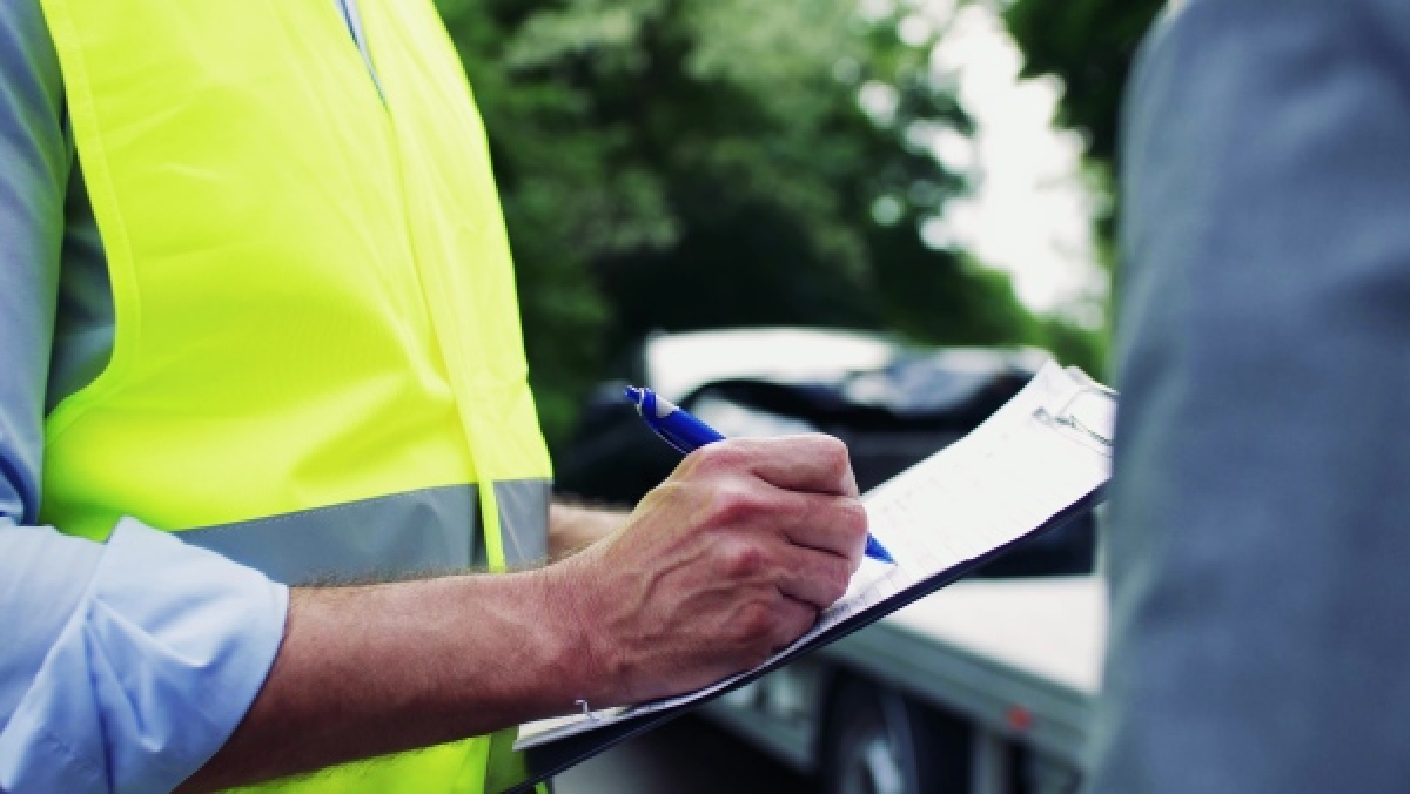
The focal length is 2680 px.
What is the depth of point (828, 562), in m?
1.046
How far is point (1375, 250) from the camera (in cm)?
72.3
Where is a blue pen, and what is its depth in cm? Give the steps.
Pixel: (699, 438)
Opposite edges: (628, 393), (894, 562)
Size in pixels = √((894 − 628)² + (562 − 393)²) = 315 px
Physical size ≈ 13.1 cm
Distance = focal length × physical size / size in pixels = 2680 × 13.1 / 315 = 111.5 cm
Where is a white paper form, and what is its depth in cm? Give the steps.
Pixel: (948, 510)
Opposite edges: (515, 745), (1112, 402)
Size in pixels = √((1112 − 515)² + (745 − 402)²) = 689 px
Physical size ≈ 28.9 cm
Distance = focal length × physical size / size in pixels = 2680 × 28.9 / 689 = 112.4 cm
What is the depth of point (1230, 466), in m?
0.723
